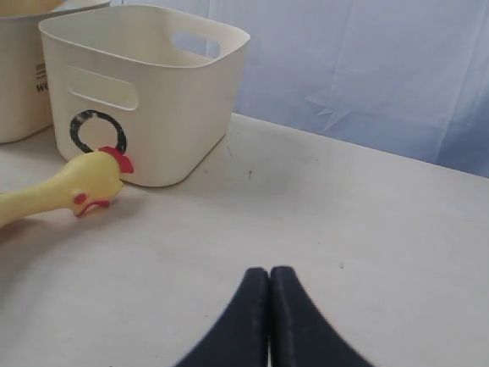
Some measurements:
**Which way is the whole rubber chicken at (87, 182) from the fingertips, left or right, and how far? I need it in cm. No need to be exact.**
left by 16

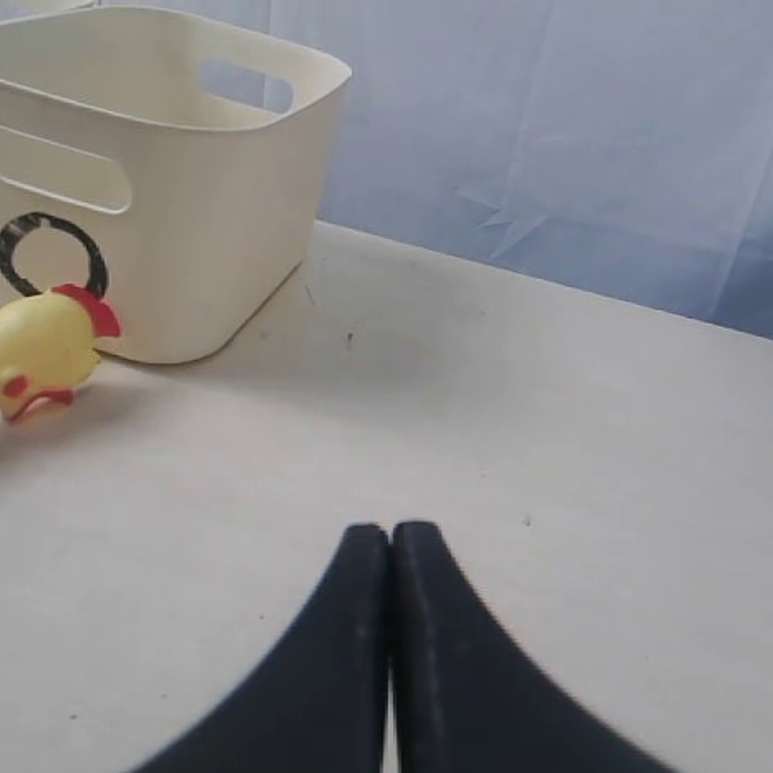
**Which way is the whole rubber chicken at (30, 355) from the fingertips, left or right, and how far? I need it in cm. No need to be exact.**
left by 16

